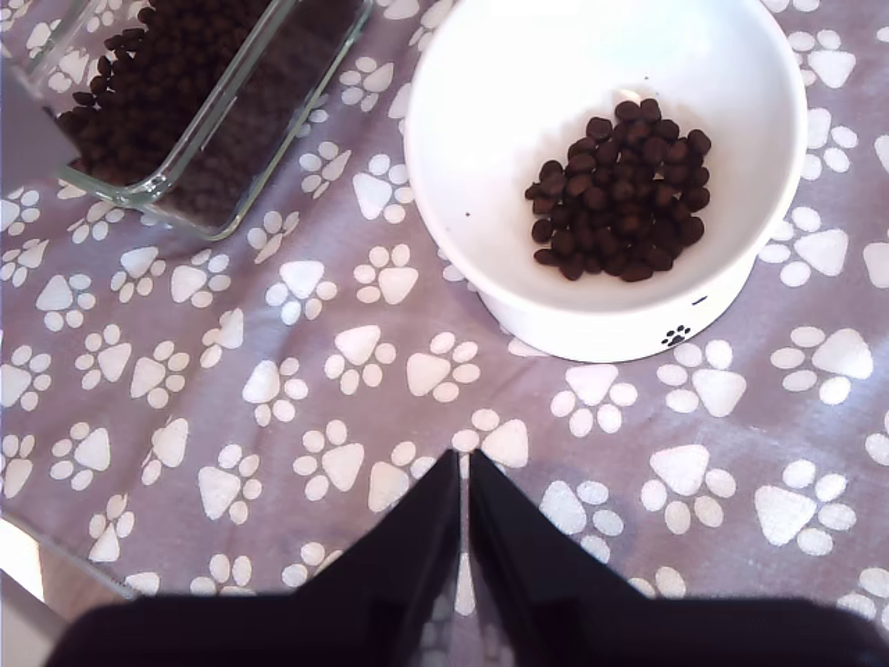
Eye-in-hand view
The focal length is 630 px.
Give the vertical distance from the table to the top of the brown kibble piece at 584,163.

Its top is 0.046 m up.

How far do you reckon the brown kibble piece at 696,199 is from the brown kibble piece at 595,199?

Looks like 0.036 m.

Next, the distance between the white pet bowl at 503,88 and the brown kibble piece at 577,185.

I'd say 0.046 m.

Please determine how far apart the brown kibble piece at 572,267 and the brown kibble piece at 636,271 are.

Roughly 0.023 m.

